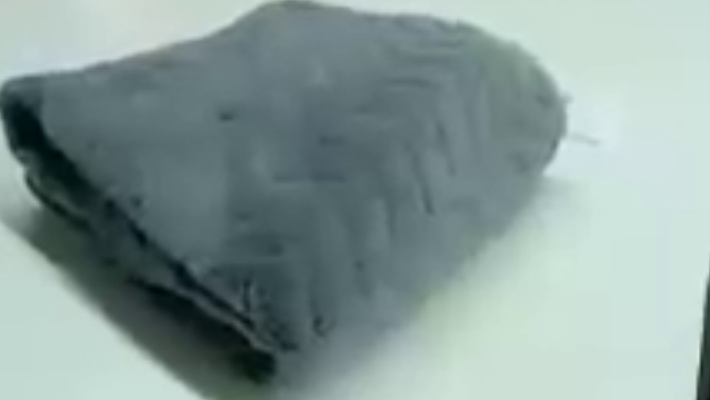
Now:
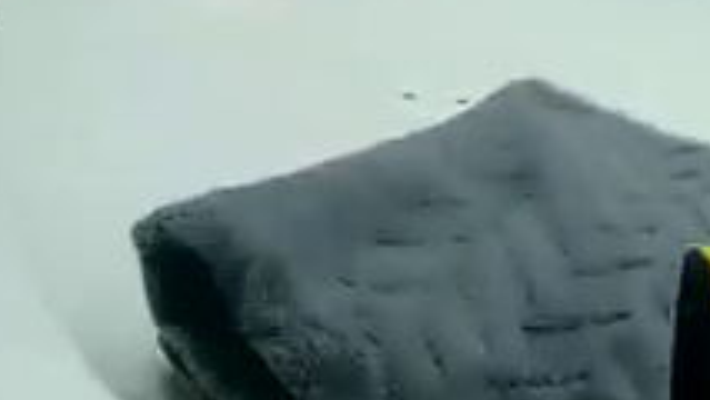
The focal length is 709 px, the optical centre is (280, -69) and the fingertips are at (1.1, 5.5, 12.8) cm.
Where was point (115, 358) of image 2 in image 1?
[14, 212]
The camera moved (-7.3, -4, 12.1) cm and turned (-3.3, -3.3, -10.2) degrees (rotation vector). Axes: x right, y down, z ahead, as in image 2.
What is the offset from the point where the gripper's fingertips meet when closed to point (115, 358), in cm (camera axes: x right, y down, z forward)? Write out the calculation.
In image 1: (14, 212)
Lens distortion: too large to triangulate
Depth ≈ 18.3 cm
Right of the camera ≈ -5.0 cm
Down from the camera ≈ 13.0 cm
From the fingertips = (right, down, depth) - fingertips = (-5.0, 13.0, 18.3) - (1.1, 5.5, 12.8) = (-6.1, 7.5, 5.5) cm
If I closed now, would that point be between the fingertips? no
